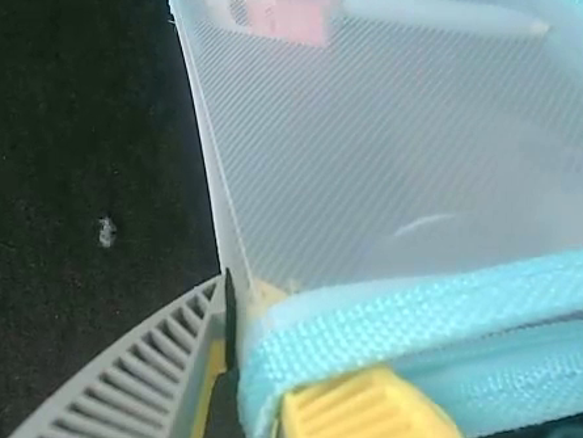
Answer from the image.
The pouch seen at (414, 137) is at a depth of 19.3 centimeters.
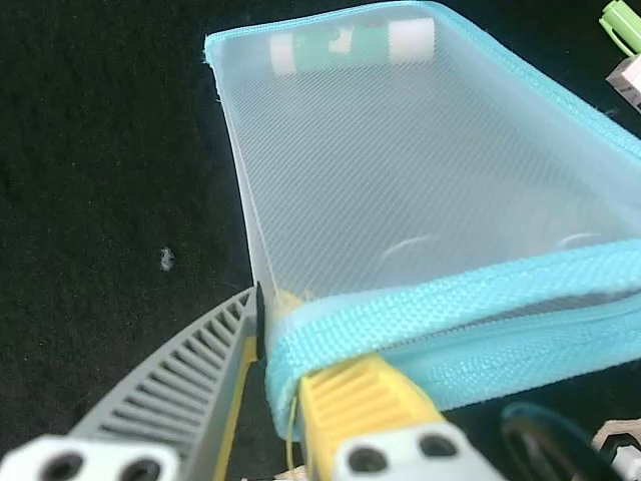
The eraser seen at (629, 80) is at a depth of 26.2 centimeters.
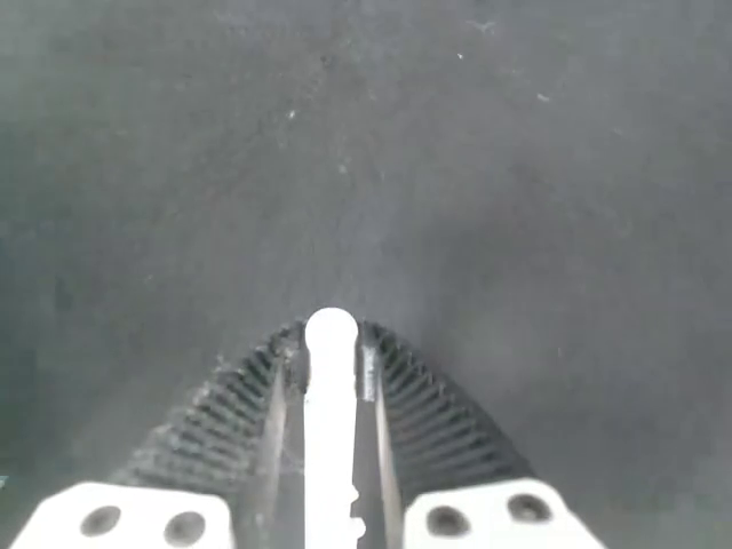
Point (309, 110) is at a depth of 15.4 centimeters.
